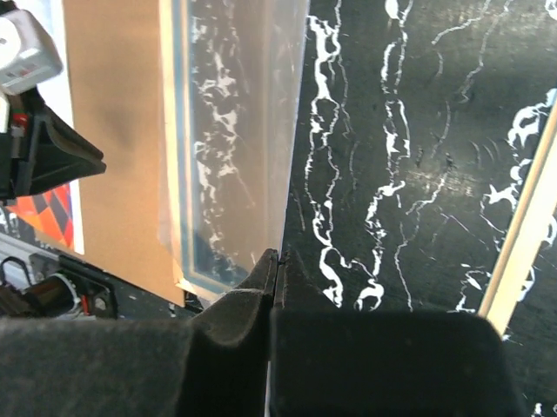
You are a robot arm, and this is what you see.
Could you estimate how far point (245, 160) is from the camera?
36.8cm
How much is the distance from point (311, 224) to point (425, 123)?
13.7cm
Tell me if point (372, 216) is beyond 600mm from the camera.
No
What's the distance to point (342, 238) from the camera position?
34.4cm
